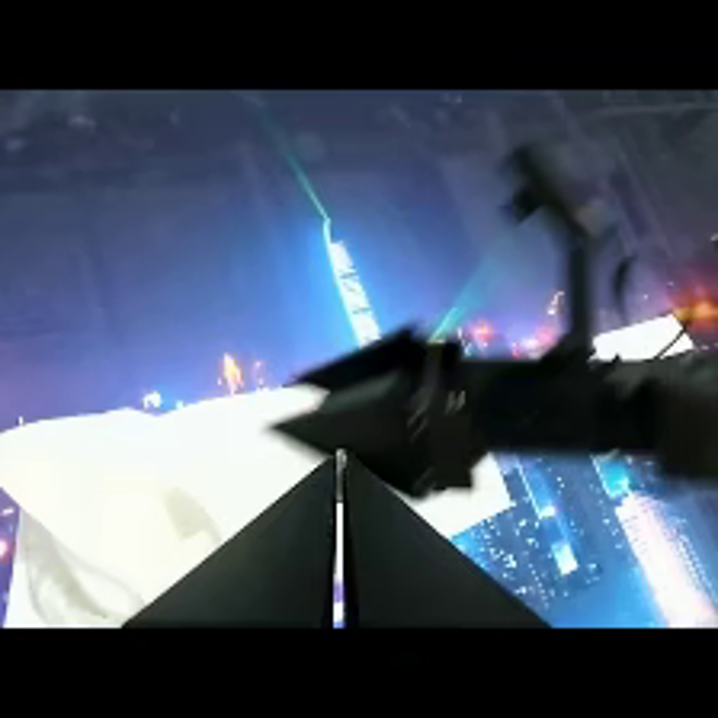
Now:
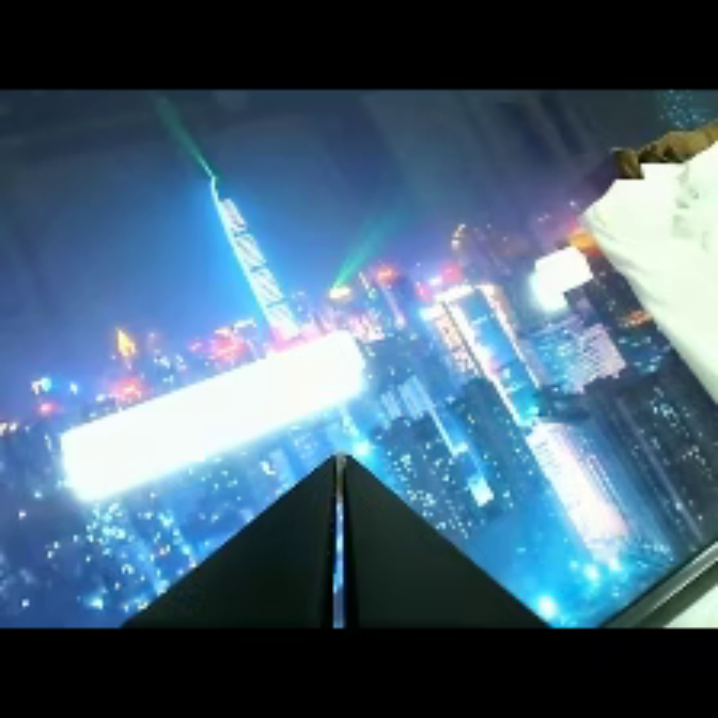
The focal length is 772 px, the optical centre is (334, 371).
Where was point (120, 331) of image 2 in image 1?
[227, 358]
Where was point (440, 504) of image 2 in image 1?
[523, 568]
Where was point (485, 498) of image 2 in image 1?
[569, 567]
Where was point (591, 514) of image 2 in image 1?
[678, 598]
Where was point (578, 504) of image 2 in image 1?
[665, 586]
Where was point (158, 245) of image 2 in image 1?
[266, 278]
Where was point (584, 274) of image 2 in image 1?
[683, 350]
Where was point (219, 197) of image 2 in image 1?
[331, 238]
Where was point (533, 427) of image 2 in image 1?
[624, 499]
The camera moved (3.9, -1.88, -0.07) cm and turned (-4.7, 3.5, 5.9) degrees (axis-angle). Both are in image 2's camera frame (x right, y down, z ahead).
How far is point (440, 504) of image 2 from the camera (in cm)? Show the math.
In image 1: (523, 568)
Lens distortion: small
Without the rotation = (523, 568) rotated by (4.7, -3.5, -5.9) degrees = (486, 482)
Parallax in x = 486 - 440 = 46 px
Pixels from centre = 486 - 334 = 152 px
Depth = (focal length × move right - pixels from centre × move ahead) / parallax = (772 × 3.9 - 152 × (-0.07)) / 46 = (3010.8 - (-10.64)) / 46 = 3021.44 / 46 = 65.7 cm
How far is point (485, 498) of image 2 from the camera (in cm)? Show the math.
In image 1: (569, 567)
Lens distortion: small
Without the rotation = (569, 567) rotated by (4.7, -3.5, -5.9) degrees = (530, 476)
Parallax in x = 530 - 485 = 45 px
Pixels from centre = 530 - 334 = 196 px
Depth = (focal length × move right - pixels from centre × move ahead) / parallax = (772 × 3.9 - 196 × (-0.07)) / 45 = (3010.8 - (-13.72)) / 45 = 3024.52 / 45 = 67.2 cm
